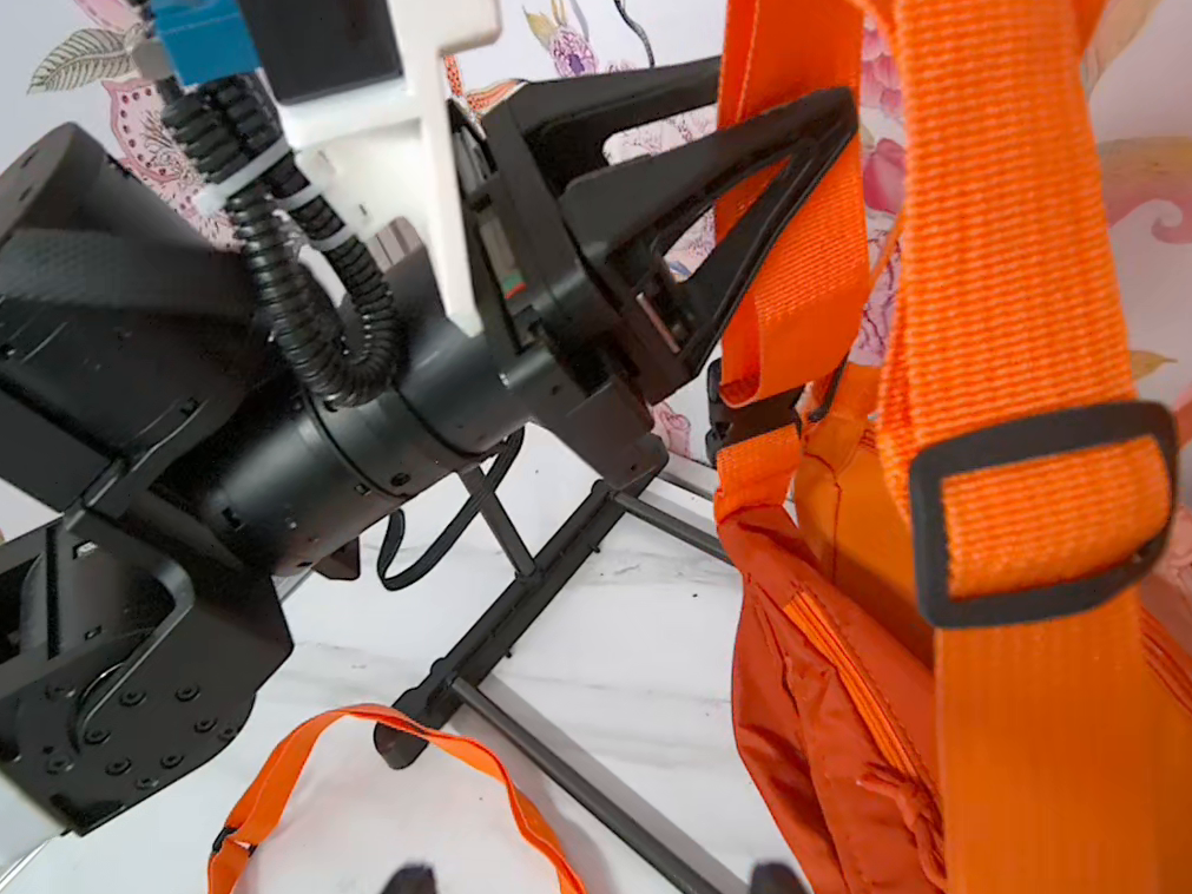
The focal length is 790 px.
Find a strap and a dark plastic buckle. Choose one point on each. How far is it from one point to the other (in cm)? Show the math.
Strap: at (255, 819), depth ≈ 53.9 cm
Dark plastic buckle: at (1104, 425), depth ≈ 11.9 cm
Gap across the image ≈ 38.3 cm
Depth gap = 53.9 - 11.9 = 42.0 cm
Total distance = √(gap across the image² + depth gap²) = √(38.3² + 42.0²) = 56.8 cm
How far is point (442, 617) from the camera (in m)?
0.634
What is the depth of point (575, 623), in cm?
58.8
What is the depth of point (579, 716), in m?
0.537
